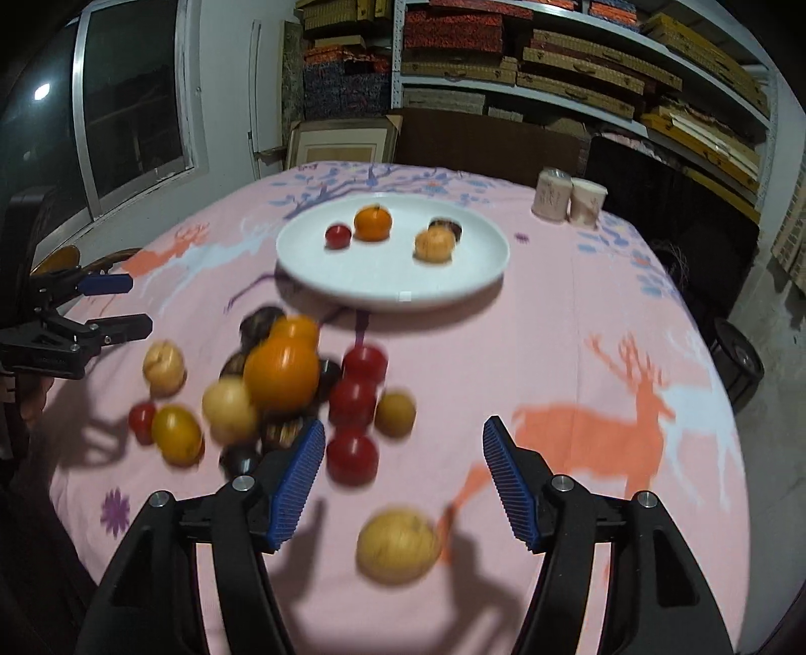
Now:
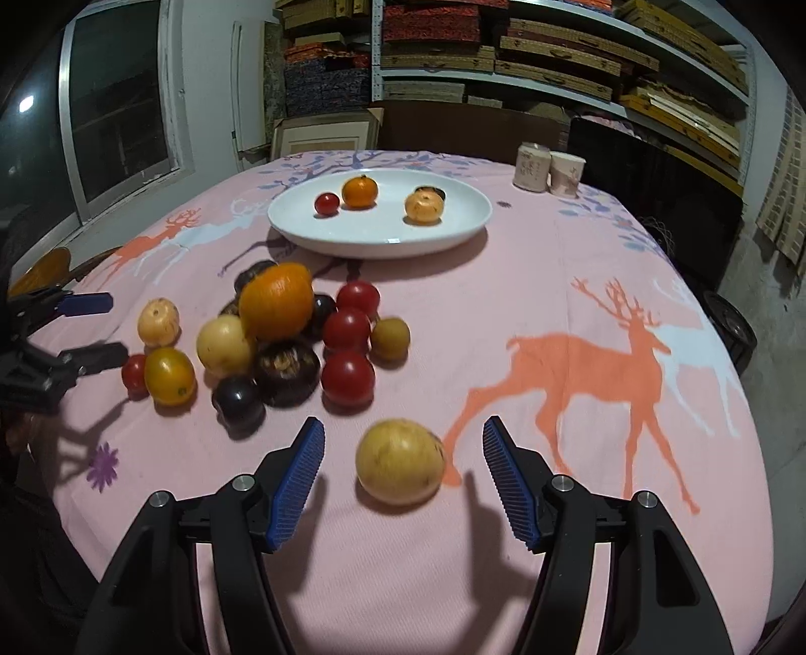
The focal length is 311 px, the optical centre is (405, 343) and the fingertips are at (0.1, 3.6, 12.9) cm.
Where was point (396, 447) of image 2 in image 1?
[394, 545]
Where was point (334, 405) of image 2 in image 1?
[337, 480]
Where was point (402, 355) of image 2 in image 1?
[406, 430]
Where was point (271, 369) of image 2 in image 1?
[277, 440]
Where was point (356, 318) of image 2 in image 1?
[362, 390]
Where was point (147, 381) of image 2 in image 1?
[155, 433]
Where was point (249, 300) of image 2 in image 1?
[254, 371]
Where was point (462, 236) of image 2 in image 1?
[475, 287]
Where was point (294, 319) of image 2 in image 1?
[299, 395]
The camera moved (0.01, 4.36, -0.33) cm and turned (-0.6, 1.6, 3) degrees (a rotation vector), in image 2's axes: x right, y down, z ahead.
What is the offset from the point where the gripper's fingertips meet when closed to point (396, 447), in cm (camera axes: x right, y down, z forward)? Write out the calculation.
In image 1: (394, 545)
Lens distortion: too large to triangulate
Estimated depth ~ 11.7 cm
Right of the camera ~ -0.3 cm
Down from the camera ~ 4.1 cm
Offset = (right, down, depth) - fingertips = (-0.3, 4.1, 11.7) - (0.1, 3.6, 12.9) = (-0.4, 0.5, -1.2) cm
If I closed now, would that point be between the fingertips? yes
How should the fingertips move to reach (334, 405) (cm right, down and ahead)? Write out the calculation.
In image 1: (337, 480)
Lens distortion: too large to triangulate
Estimated depth ~ 17.3 cm
Right of the camera ~ -4.1 cm
Down from the camera ~ 3.5 cm
Offset = (right, down, depth) - fingertips = (-4.1, 3.5, 17.3) - (0.1, 3.6, 12.9) = (-4.2, -0.1, 4.4) cm
If I closed now, would that point be between the fingertips? no
